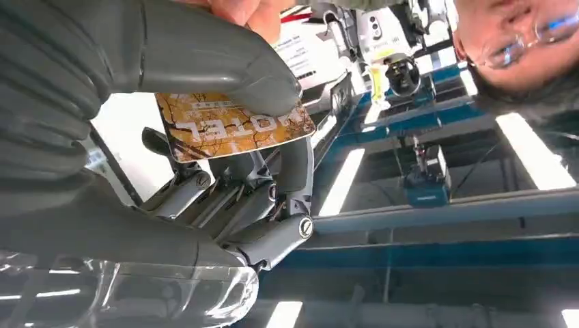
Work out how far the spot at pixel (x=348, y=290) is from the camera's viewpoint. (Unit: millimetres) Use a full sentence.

From where the picture was taken, the spot at pixel (x=348, y=290) is about 2090 millimetres away.

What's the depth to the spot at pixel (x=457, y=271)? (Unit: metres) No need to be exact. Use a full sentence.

The camera sees the spot at pixel (x=457, y=271) at a depth of 1.90 metres.

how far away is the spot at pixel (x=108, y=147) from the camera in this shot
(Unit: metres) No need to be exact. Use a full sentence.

Seen from the camera, the spot at pixel (x=108, y=147) lies at a depth of 3.16 metres.

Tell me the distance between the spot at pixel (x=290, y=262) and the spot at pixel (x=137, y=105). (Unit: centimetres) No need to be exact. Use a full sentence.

The 3D distance between the spot at pixel (x=290, y=262) and the spot at pixel (x=137, y=105) comes to 214 centimetres.

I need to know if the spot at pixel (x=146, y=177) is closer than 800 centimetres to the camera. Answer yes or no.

Yes

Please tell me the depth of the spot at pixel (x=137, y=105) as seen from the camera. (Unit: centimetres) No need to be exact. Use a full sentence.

In camera coordinates, the spot at pixel (x=137, y=105) has a depth of 294 centimetres.

